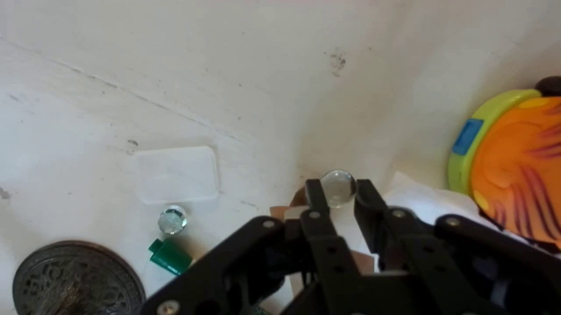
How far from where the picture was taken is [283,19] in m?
0.19

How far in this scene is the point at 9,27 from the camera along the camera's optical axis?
0.619 ft

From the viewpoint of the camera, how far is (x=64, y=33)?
18.9cm

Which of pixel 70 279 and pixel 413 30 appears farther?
pixel 70 279

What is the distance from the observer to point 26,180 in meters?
0.21

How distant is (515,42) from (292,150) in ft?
0.48

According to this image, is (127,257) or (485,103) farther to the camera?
(127,257)

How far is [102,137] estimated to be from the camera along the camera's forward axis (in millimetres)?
206

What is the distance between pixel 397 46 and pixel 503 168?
0.291 ft

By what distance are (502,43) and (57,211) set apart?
11.95 inches

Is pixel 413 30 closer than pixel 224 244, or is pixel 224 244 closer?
pixel 224 244

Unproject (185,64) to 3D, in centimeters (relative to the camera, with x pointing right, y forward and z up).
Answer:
(-5.9, 19.3, 5.8)

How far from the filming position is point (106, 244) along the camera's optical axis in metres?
0.23

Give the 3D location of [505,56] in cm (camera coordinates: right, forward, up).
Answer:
(13.2, 19.2, 6.2)

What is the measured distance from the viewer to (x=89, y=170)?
8.33 inches

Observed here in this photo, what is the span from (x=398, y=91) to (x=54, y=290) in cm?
26.2

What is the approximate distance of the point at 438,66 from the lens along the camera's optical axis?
0.633ft

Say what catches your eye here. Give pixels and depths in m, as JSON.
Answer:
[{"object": "crumpled white sheet", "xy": [427, 201], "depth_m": 0.190}, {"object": "white counter", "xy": [262, 88], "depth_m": 0.197}, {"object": "rounded orange toy car", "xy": [521, 170], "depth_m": 0.161}]
